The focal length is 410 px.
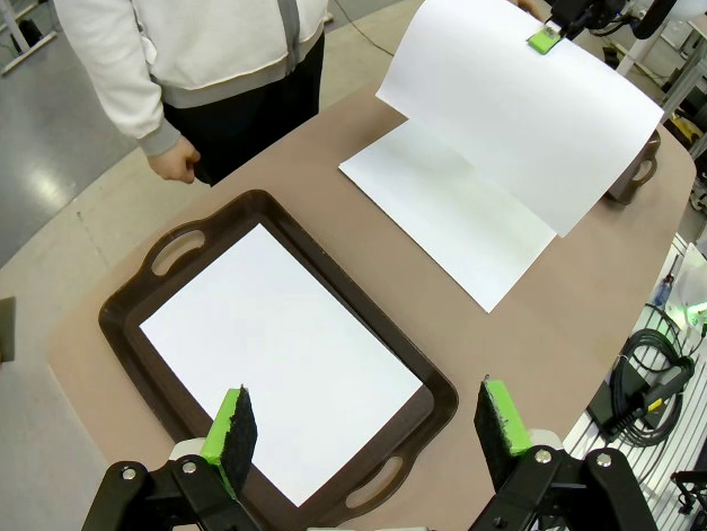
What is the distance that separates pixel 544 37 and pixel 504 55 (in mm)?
52

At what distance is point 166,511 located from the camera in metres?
0.089

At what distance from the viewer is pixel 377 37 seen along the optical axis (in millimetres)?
2008

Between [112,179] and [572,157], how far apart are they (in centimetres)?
177.1

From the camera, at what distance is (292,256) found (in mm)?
523

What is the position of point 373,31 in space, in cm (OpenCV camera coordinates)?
(11.5, -132.7, 203.6)

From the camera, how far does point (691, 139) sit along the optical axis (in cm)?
165.7

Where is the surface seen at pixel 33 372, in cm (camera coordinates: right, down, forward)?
(-128.9, 42.9, 123.1)

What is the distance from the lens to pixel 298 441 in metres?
0.438

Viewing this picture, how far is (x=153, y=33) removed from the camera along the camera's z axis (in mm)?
451

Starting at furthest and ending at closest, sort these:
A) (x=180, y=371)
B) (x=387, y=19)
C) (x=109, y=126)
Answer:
(x=387, y=19)
(x=109, y=126)
(x=180, y=371)

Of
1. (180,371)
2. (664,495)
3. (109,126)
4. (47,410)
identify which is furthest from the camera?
(109,126)

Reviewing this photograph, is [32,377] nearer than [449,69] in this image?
No

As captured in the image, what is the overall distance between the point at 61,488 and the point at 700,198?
344.8 centimetres

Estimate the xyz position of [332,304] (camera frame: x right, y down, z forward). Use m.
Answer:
(-0.027, 0.049, 0.503)

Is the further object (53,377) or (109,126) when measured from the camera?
(109,126)

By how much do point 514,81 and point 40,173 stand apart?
2.090 metres

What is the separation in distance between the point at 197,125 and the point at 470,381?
1.990 ft

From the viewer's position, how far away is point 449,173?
599 mm

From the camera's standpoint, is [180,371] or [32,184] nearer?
[180,371]

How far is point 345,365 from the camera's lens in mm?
477

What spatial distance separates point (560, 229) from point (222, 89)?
53.8 centimetres

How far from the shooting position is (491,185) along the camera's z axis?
1.964 feet
